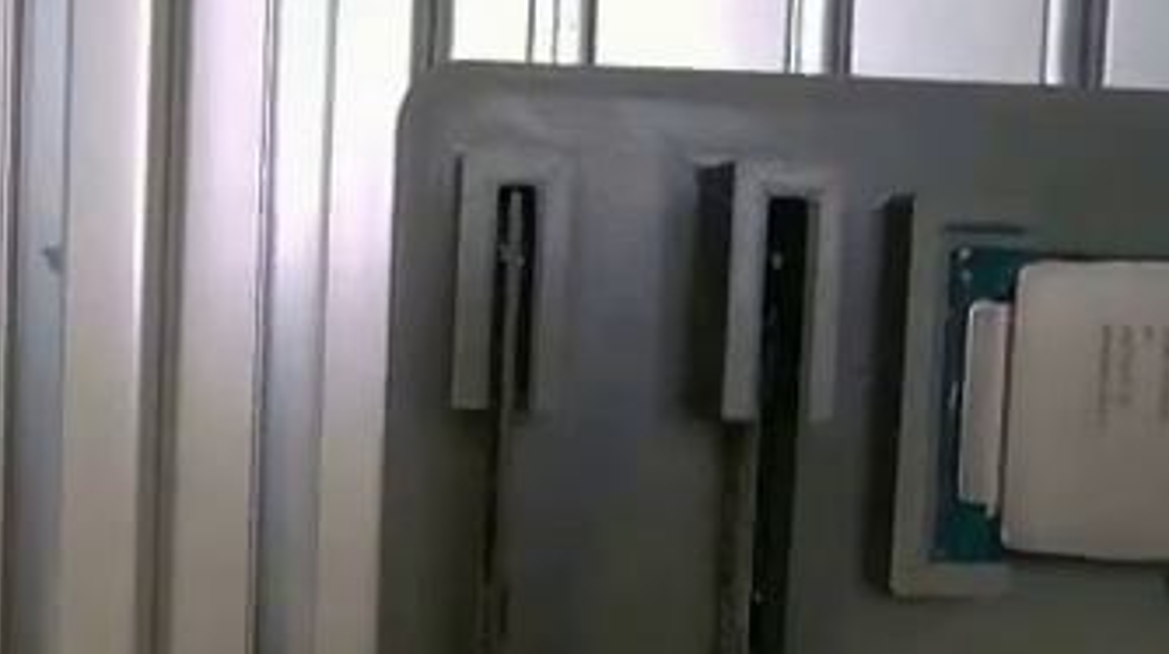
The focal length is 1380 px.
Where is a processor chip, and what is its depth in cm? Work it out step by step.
Pixel: (1142, 403)
Opposite edges: (1122, 559), (1132, 259)
Apparent span = √((1132 - 1122)² + (559 - 259)²) = 300 px
True span ≈ 4.2 cm
Depth = focal length · true span / apparent span = 1380 · 4.2 / 300 = 19.3 cm
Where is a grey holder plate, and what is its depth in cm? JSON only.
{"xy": [621, 358], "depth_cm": 20.6}
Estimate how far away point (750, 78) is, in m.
0.20
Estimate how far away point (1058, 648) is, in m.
0.21
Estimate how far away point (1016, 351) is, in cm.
19.2
